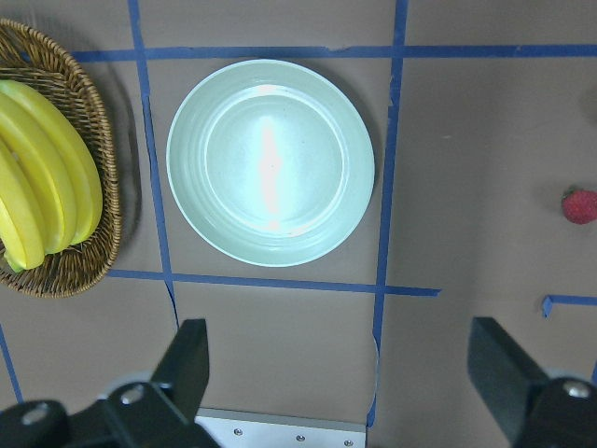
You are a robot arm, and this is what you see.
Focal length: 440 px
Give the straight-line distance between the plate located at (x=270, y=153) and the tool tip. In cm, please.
28.4
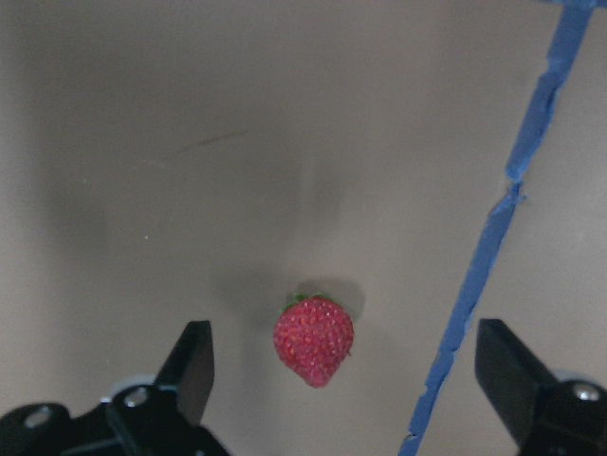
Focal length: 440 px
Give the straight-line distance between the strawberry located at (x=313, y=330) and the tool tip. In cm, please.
1.2
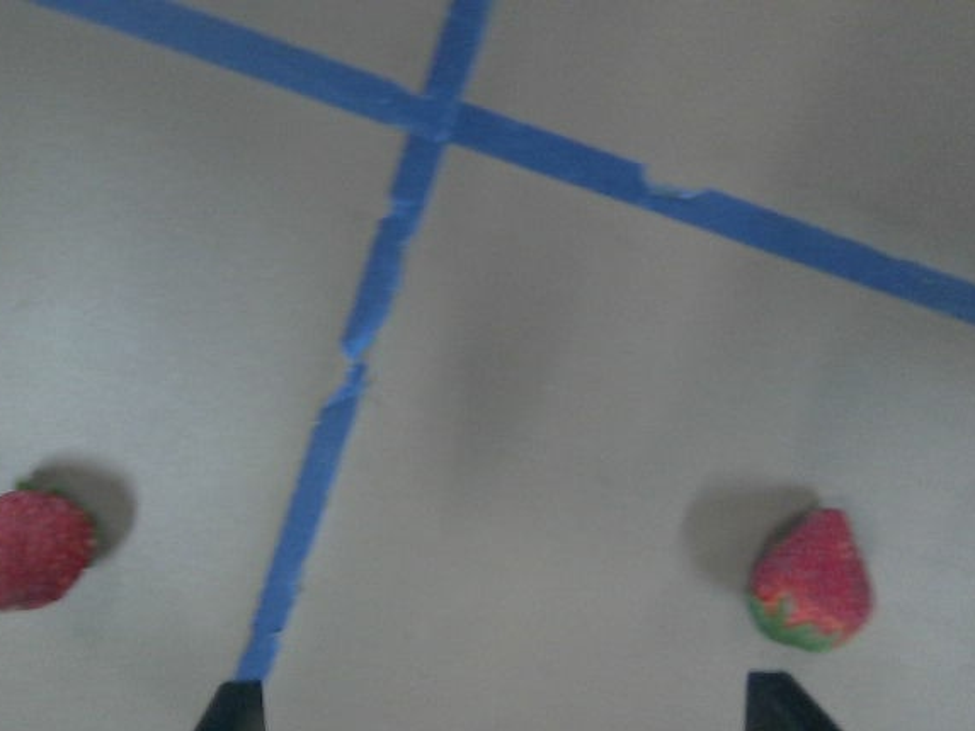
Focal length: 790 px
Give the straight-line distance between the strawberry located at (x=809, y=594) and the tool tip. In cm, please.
9.7
